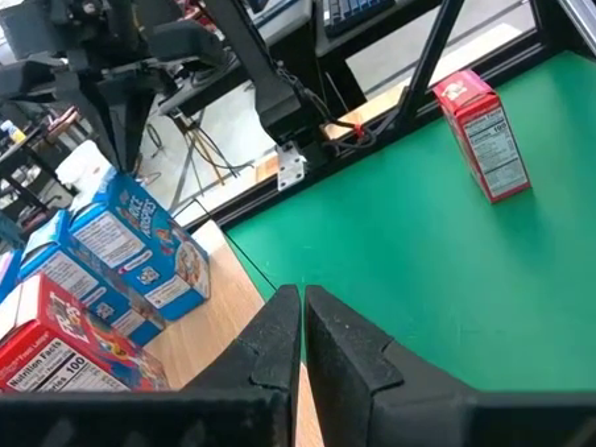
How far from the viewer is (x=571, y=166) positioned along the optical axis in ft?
1.503

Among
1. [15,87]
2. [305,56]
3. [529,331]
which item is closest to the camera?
[15,87]

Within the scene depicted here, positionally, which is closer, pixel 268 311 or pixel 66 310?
pixel 268 311

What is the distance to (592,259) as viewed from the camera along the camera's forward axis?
1.237 feet

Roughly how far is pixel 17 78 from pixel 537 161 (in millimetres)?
513

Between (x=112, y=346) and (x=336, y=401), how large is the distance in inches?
9.82

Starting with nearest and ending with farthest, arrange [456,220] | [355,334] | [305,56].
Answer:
[355,334] < [456,220] < [305,56]

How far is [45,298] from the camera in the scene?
24.8cm

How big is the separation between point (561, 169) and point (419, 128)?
229 millimetres

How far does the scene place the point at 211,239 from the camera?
43.8 cm

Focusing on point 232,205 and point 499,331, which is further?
point 232,205

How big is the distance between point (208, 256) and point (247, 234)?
0.287 metres

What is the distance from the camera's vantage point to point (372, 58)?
3137mm

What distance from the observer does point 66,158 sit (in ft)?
13.492

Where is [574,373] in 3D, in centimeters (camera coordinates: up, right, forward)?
(-10.9, 19.9, 32.3)

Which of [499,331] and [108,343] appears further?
[499,331]

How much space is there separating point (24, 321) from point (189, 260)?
0.161 meters

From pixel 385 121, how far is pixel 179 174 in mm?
3119

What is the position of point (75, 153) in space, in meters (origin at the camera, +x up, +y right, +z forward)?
(0.637, -2.019, 3.722)

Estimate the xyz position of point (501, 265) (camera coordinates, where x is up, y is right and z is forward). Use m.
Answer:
(-0.040, 0.190, 0.417)

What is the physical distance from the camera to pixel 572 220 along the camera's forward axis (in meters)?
0.412

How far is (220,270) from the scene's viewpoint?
0.387 meters

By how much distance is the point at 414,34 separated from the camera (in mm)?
3037
